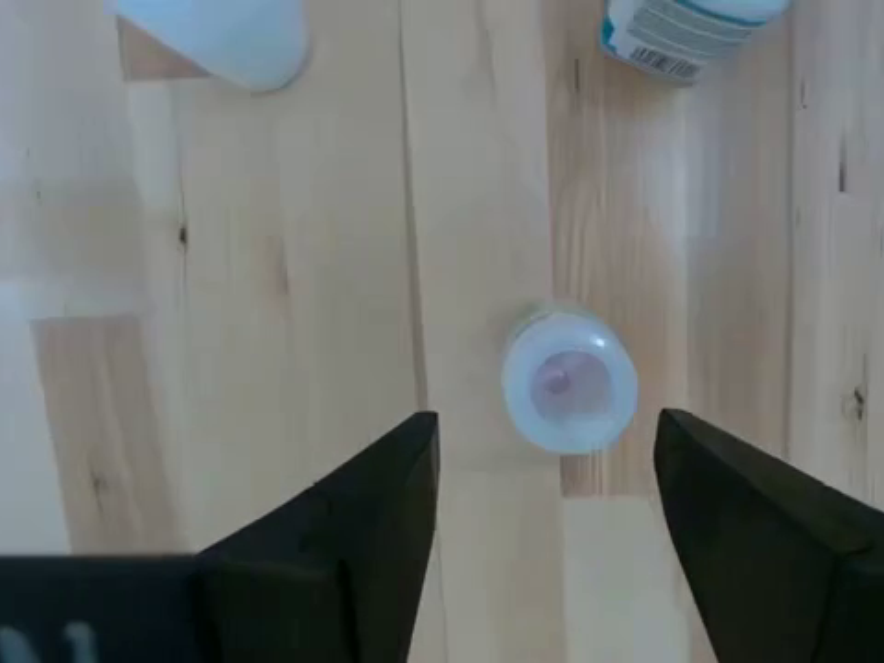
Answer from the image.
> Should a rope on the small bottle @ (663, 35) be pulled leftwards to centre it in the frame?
Yes
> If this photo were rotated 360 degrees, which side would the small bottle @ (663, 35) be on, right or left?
Right
